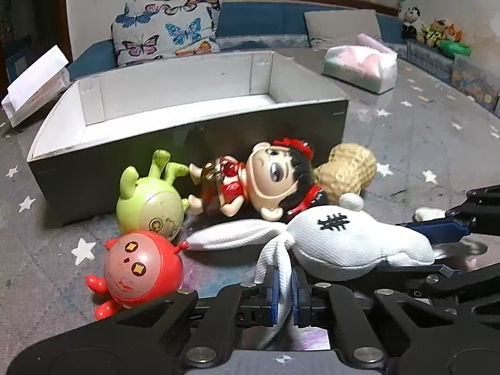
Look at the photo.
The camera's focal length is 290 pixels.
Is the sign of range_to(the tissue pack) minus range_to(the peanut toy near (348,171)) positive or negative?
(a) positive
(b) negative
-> (a) positive
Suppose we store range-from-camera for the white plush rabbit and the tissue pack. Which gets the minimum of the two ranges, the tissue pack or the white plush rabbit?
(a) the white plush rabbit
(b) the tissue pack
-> (a) the white plush rabbit
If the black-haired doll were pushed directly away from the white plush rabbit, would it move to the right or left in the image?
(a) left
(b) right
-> (a) left
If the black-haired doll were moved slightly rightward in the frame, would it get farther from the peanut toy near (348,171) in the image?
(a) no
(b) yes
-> (a) no
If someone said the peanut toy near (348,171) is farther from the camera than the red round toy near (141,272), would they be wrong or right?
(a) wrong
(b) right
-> (b) right
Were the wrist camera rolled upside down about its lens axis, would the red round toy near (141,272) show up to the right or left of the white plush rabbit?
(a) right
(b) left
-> (a) right
